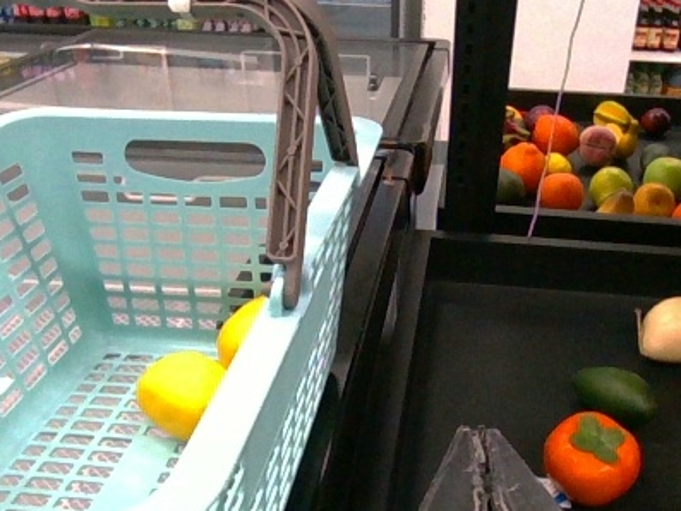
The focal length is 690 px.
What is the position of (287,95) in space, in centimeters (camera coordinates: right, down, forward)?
(-2.0, -6.2, 27.3)

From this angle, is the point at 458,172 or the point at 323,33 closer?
the point at 323,33

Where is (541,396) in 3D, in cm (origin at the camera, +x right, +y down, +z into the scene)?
(22.4, 15.8, 73.8)

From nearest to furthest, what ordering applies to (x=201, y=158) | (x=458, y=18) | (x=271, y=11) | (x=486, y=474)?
(x=486, y=474)
(x=271, y=11)
(x=201, y=158)
(x=458, y=18)

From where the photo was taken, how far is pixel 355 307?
2.114ft

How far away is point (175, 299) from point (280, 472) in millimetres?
229

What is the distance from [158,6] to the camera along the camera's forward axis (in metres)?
0.284

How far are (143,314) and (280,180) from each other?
1.110ft

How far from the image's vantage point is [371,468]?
564mm

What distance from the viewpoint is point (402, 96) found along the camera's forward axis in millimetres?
1282

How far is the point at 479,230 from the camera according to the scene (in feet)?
3.149

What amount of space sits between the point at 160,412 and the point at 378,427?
0.728 ft

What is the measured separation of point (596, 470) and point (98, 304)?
444mm

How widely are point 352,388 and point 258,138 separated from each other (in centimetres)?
21.4

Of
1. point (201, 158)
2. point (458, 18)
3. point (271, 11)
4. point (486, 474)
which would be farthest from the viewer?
point (458, 18)

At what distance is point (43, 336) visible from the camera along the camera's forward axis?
0.523 m

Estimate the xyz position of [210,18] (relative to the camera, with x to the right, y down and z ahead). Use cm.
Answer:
(-5.1, -9.4, 28.5)

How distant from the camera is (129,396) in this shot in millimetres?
514

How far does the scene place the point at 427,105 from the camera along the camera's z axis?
3.991ft

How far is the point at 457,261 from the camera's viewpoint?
0.939m

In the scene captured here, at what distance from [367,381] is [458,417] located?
13.7 cm

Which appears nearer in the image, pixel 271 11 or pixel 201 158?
pixel 271 11

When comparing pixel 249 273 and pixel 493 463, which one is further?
pixel 249 273
